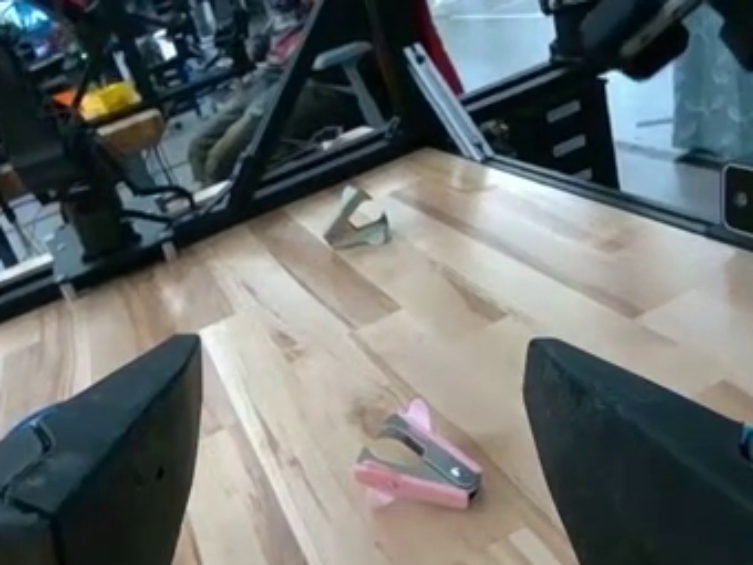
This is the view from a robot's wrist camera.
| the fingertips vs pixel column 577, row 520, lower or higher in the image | higher |
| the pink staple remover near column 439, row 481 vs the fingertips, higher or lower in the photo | lower |
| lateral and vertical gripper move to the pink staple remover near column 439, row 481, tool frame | 48 mm right, 149 mm down |
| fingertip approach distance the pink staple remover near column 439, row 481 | 172 mm |
